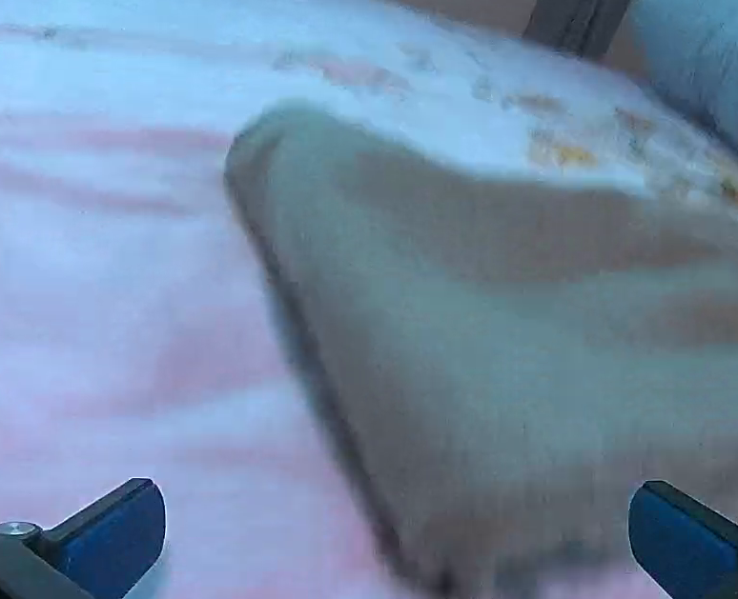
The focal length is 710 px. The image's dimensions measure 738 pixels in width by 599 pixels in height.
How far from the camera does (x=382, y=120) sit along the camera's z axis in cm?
47.7

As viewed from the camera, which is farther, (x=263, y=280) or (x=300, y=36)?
(x=300, y=36)

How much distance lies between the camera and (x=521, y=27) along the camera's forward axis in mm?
1678

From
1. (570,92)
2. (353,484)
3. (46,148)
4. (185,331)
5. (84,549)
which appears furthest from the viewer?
(570,92)

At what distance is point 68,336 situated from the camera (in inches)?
8.19

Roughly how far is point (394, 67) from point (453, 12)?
3.650 ft

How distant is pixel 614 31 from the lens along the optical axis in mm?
1629

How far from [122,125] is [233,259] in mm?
130

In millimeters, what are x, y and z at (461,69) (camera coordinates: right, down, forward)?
(94, -239, 712)

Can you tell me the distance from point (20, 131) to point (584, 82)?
0.830 m

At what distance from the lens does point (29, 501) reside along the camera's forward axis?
0.152 metres

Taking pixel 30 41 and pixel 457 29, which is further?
pixel 457 29

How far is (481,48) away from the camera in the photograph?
89.0 cm

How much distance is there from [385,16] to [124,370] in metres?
0.769

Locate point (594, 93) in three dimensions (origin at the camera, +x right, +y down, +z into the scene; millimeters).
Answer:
(301, -279, 903)

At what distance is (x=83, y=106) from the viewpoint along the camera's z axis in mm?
351

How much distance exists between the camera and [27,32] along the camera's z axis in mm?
427

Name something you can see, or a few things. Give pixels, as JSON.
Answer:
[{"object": "beige knit pants", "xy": [522, 324]}]
